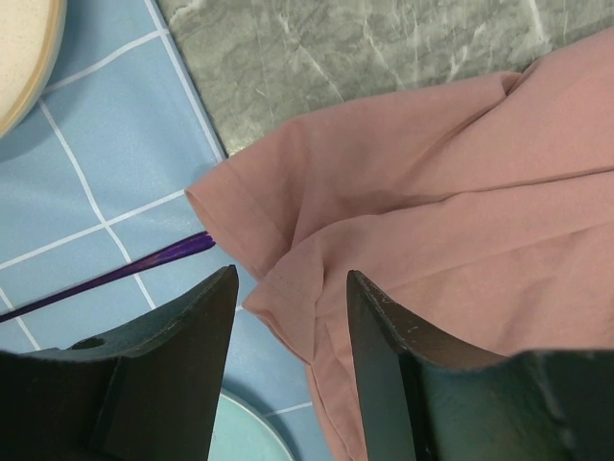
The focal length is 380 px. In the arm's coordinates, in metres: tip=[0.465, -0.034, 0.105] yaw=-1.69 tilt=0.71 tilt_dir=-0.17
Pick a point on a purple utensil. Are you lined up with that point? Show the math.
Purple utensil: pixel (197, 244)
Where the gripper would land if lowered straight down: (291, 251)
Offset right in the picture ≈ -0.058 m
Offset up in the picture ≈ -0.004 m
Picture right, in the arm's axes = (cos(yaw), sin(yaw)) = (cos(-1.69), sin(-1.69)) = (-0.119, -0.993)
Picture up, in the arm's axes = (-sin(yaw), cos(yaw)) = (0.993, -0.119)
Move = offset right × picture right + offset up × picture up = -0.058 × (-0.119, -0.993) + (-0.004) × (0.993, -0.119) = (0.003, 0.058) m
Target = tip + move = (0.465, -0.034) + (0.003, 0.058) = (0.468, 0.024) m
Length of the move = √(0.003² + 0.058²) = 0.058 m
Lined up (within 0.02 m)? 0.058 ≥ 0.02, so no
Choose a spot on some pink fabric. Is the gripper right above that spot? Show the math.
Pink fabric: pixel (465, 192)
Where the gripper would land if lowered straight down: (291, 251)
Offset right in the picture ≈ 0.108 m
Offset up in the picture ≈ 0.030 m
Picture right, in the arm's axes = (cos(yaw), sin(yaw)) = (cos(-1.69), sin(-1.69)) = (-0.119, -0.993)
Picture up, in the arm's axes = (-sin(yaw), cos(yaw)) = (0.993, -0.119)
Move = offset right × picture right + offset up × picture up = 0.108 × (-0.119, -0.993) + 0.030 × (0.993, -0.119) = (0.017, -0.111) m
Target = tip + move = (0.465, -0.034) + (0.017, -0.111) = (0.482, -0.145) m
Length of the move = √(0.017² + (-0.111)²) = 0.112 m
Lined up (within 0.02 m)? 0.112 ≥ 0.02, so no
